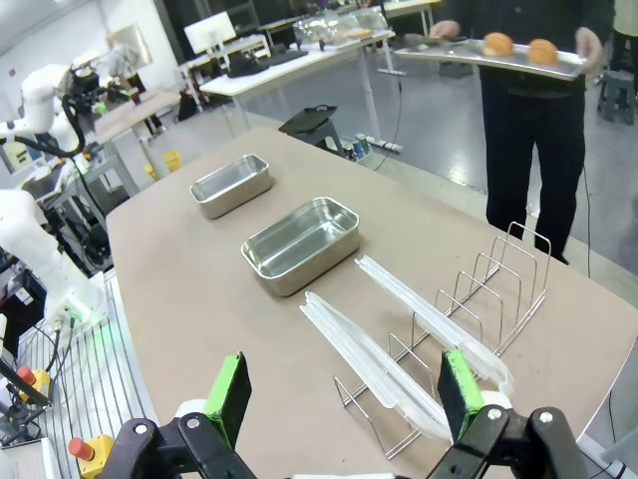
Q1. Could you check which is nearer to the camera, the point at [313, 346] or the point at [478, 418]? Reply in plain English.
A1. It's the point at [478, 418].

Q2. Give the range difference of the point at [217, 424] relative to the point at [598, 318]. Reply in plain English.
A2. Close to -24.1 cm.

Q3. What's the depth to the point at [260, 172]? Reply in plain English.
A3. Looks like 80.9 cm.

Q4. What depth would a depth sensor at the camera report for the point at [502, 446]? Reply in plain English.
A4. About 8.1 cm from the camera.

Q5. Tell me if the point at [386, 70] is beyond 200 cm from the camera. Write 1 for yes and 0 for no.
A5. 1

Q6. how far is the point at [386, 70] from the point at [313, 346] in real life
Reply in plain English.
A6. Around 433.4 cm.

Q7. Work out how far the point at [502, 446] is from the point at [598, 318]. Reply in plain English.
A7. I get 39.6 cm.

